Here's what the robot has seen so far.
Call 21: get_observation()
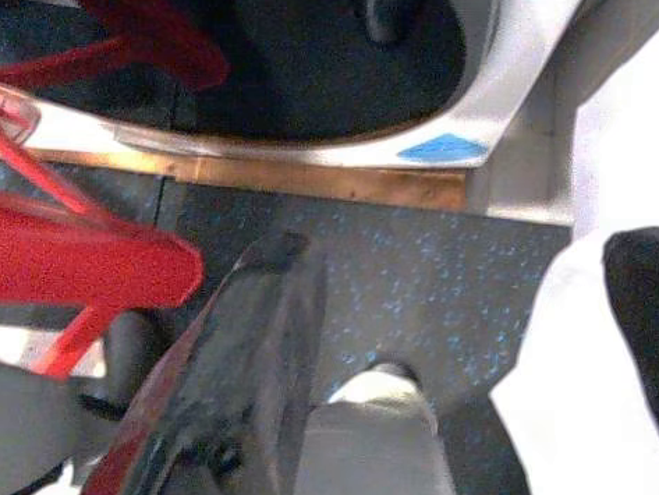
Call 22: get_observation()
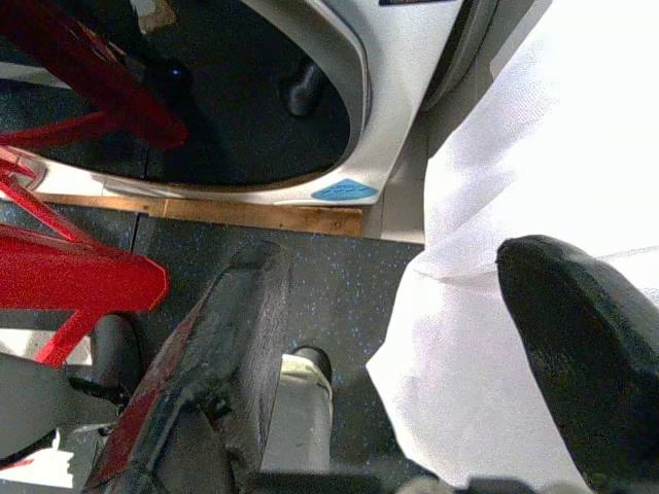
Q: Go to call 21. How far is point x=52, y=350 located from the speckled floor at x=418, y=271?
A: About 37.6 centimeters.
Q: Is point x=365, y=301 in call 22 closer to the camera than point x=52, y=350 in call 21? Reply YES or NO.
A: NO.
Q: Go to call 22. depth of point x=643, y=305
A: About 6.7 centimeters.
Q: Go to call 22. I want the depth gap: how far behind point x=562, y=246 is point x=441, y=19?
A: About 16.6 centimeters.
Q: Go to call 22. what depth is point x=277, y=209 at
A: About 70.8 centimeters.
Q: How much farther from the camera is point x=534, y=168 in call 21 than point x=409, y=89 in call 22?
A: 41.2 centimeters.
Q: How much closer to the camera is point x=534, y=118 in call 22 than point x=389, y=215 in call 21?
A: 44.8 centimeters.
